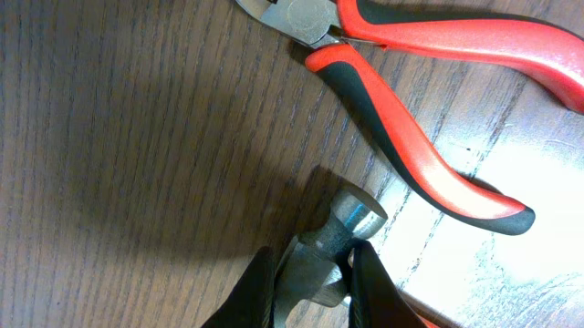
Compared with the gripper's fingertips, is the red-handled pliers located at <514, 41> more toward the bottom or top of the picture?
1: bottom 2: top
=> 2
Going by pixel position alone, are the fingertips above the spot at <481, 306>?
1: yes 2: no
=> 1
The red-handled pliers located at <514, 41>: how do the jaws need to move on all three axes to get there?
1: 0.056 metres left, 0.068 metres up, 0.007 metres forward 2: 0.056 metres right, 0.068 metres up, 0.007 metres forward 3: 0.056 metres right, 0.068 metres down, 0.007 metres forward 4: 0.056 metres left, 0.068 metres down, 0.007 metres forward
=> 2
